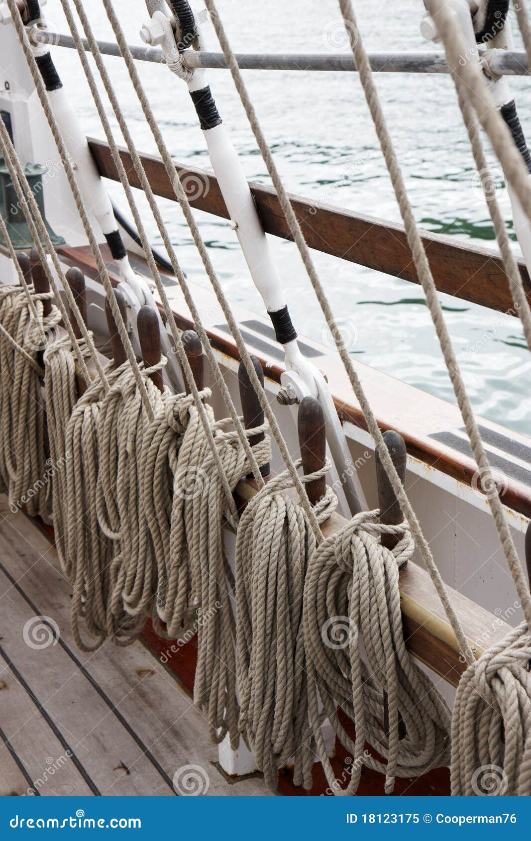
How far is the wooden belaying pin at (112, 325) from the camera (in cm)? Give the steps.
Endpoints: (115, 290), (124, 362)
Actual span ≈ 13.8 cm
Span in pixels = √((124 - 115)² + (362 - 290)²) = 73 px
Focal length ≈ 2170 px
Depth = focal length × actual span / span in pixels = 2170 × 13.8 / 73 = 410.2 cm
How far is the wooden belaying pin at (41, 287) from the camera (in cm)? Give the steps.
Endpoints: (33, 250), (48, 315)
Actual span ≈ 13.9 cm
Span in pixels = √((48 - 33)² + (315 - 250)²) = 67 px
Depth = focal length × actual span / span in pixels = 2170 × 13.9 / 67 = 450.2 cm
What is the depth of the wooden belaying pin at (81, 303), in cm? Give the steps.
Endpoints: (73, 268), (84, 393)
Actual span ≈ 24.9 cm
Span in pixels = √((84 - 73)² + (393 - 268)²) = 125 px
Depth = focal length × actual span / span in pixels = 2170 × 24.9 / 125 = 432.3 cm
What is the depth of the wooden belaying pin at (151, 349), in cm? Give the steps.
Endpoints: (148, 306), (157, 388)
Actual span ≈ 15.3 cm
Span in pixels = √((157 - 148)² + (388 - 306)²) = 82 px
Depth = focal length × actual span / span in pixels = 2170 × 15.3 / 82 = 404.9 cm
